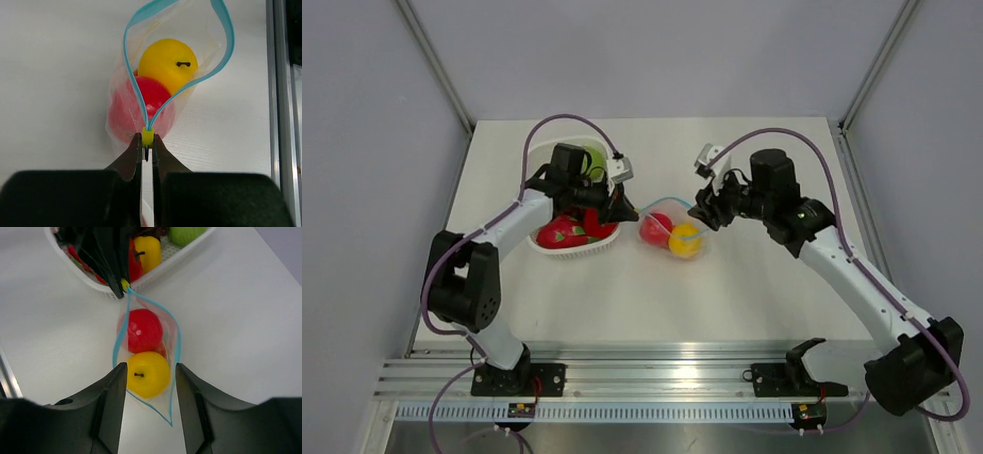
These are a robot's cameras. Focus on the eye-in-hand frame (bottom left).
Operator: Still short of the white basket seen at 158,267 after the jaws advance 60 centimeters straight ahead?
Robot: no
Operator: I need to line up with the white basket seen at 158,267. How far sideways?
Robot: right 0.013 meters
